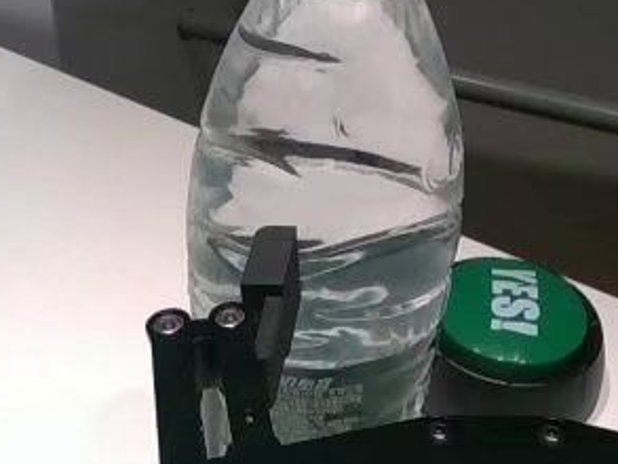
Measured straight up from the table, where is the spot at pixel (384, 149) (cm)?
17.3
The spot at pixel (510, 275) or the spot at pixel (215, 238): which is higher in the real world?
spot at pixel (215, 238)
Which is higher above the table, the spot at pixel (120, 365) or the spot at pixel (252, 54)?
spot at pixel (252, 54)
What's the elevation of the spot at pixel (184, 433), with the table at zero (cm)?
15.4
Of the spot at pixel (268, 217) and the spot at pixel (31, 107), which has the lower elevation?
spot at pixel (31, 107)
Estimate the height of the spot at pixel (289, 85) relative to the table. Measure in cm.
18.3
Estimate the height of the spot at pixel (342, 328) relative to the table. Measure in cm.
13.2
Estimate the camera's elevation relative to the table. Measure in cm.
25.3
